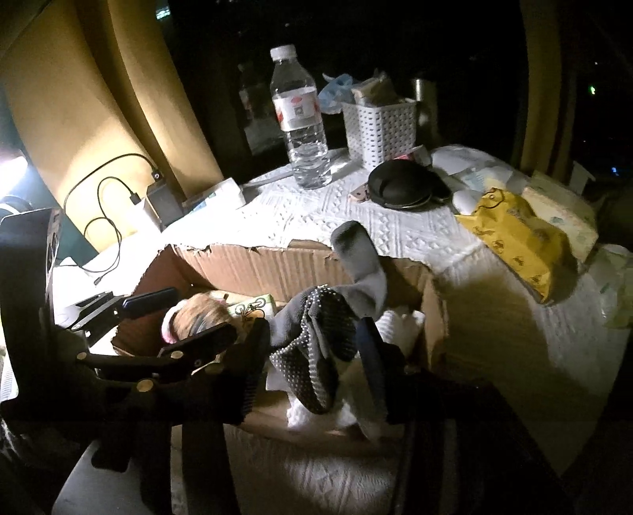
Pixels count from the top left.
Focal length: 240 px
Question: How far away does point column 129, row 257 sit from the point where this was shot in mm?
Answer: 339 mm

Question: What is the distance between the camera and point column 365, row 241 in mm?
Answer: 164 mm

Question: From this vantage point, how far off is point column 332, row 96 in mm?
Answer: 364 mm

